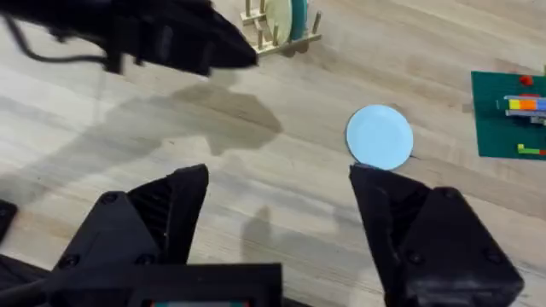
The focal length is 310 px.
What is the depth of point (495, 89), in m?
0.569
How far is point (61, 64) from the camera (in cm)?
53.0
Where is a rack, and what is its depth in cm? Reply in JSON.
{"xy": [290, 43], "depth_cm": 54.7}
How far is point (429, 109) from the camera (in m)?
0.555
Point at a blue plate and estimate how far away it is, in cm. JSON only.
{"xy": [380, 136], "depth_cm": 53.2}
